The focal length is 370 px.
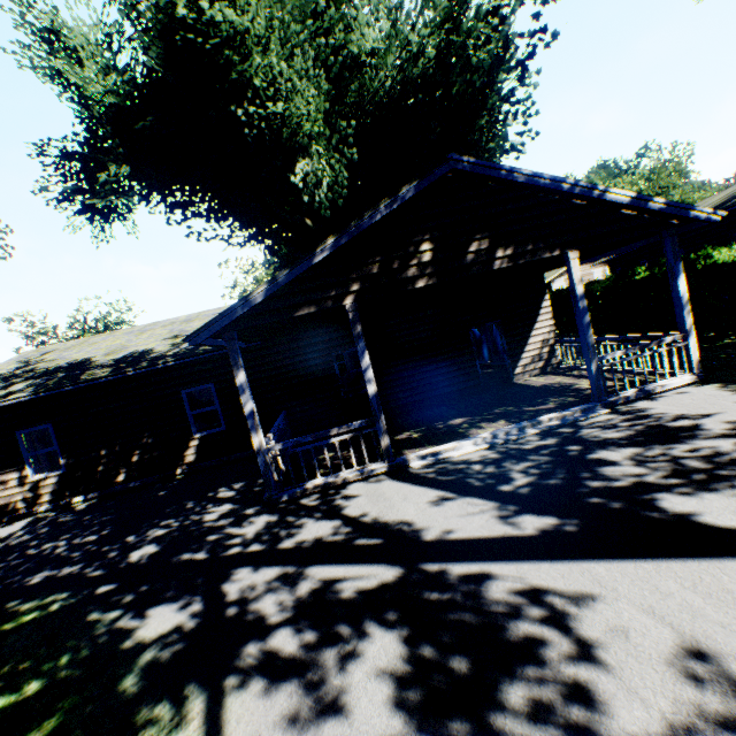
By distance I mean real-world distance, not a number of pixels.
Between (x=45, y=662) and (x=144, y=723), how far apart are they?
223 cm

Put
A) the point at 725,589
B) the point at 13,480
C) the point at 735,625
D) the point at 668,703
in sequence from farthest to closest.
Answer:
the point at 13,480
the point at 725,589
the point at 735,625
the point at 668,703

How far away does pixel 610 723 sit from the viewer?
94.4 inches

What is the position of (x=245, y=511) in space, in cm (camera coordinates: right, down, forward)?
(-252, 295, 757)

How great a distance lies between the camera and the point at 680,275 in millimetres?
8422

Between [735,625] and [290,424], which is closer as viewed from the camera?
[735,625]

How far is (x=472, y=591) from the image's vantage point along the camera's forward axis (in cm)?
384

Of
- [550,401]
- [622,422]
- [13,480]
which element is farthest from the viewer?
[13,480]

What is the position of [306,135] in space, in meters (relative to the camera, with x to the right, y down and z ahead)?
(-2.68, -10.15, 16.05)

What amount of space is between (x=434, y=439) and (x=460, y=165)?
591 cm

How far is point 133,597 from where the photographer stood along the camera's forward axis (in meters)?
5.34

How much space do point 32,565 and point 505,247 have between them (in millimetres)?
11792

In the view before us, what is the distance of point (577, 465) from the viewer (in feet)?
19.7

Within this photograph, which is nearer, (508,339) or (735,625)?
(735,625)

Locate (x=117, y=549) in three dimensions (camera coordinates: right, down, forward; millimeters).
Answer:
(-4922, 3565, 7242)

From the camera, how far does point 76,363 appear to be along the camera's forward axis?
1229 centimetres

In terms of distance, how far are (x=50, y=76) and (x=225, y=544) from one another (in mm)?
23631

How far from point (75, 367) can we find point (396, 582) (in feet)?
41.5

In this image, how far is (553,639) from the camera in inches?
121

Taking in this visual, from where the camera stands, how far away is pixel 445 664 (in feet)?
10.2

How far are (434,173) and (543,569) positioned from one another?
6720 millimetres

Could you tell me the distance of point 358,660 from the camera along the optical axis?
11.0 ft

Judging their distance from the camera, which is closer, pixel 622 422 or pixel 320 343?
pixel 622 422
